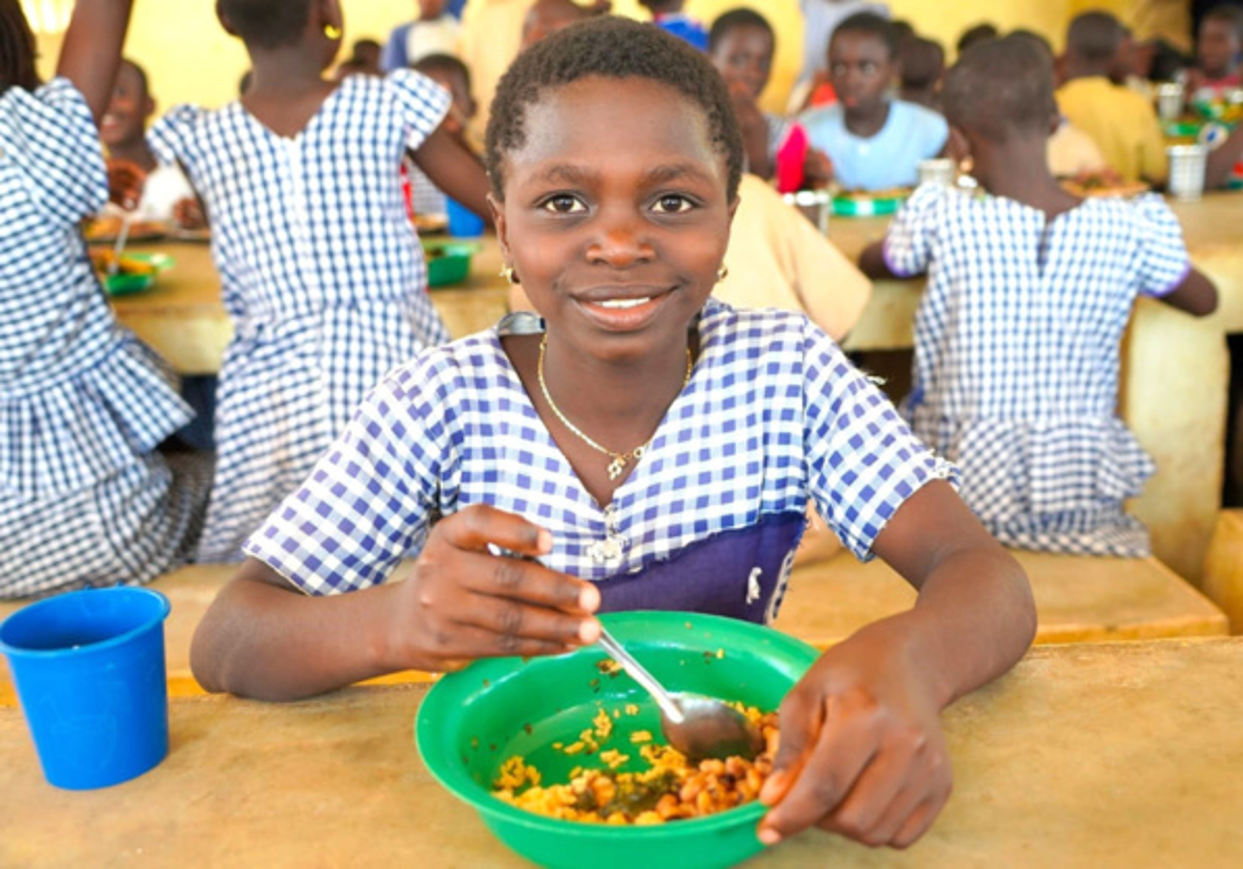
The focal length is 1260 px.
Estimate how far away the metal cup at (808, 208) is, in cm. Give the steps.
Opposite edges: (784, 194), (827, 231)
Physical size ≈ 13.4 cm
Size in pixels = √((827 - 784)² + (231 - 194)²) = 57 px
Distance = focal length · physical size / size in pixels = 1260 · 13.4 / 57 = 296.2 cm
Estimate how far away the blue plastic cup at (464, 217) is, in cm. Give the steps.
Opposite edges: (444, 201), (485, 228)
Physical size ≈ 13.1 cm
Size in pixels = √((485 - 444)² + (228 - 201)²) = 49 px
Distance = focal length · physical size / size in pixels = 1260 · 13.1 / 49 = 336.9 cm
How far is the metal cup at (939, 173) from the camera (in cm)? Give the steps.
Opposite edges: (918, 172), (956, 172)
Physical size ≈ 10.0 cm
Size in pixels = 956 - 918 = 38 px
Distance = focal length · physical size / size in pixels = 1260 · 10.0 / 38 = 331.6 cm
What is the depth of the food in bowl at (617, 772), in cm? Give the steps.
Opposite edges: (495, 776), (771, 762)
Physical size ≈ 20.7 cm
Size in pixels = √((771 - 495)² + (776 - 762)²) = 276 px
Distance = focal length · physical size / size in pixels = 1260 · 20.7 / 276 = 94.5 cm
